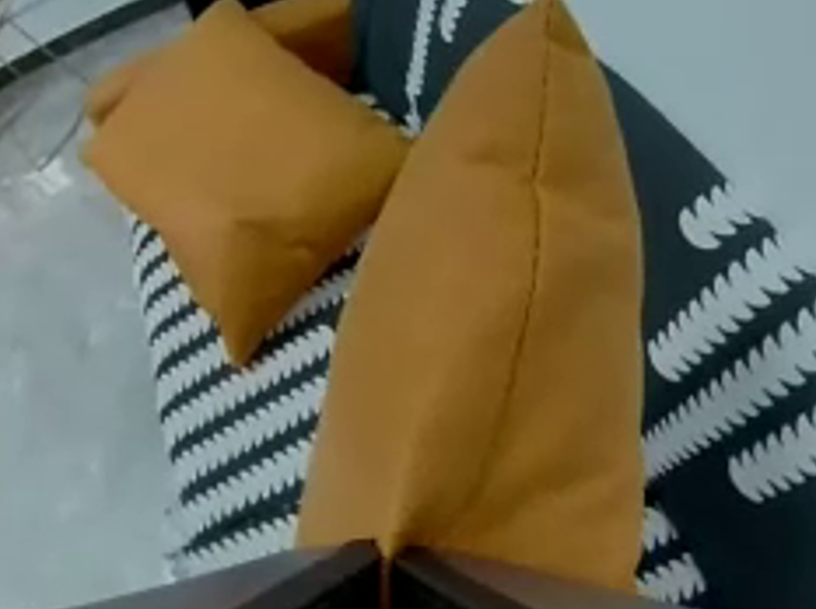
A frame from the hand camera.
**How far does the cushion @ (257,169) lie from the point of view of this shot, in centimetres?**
Roughly 64.9 cm.

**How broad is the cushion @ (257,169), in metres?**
Roughly 0.303 m.

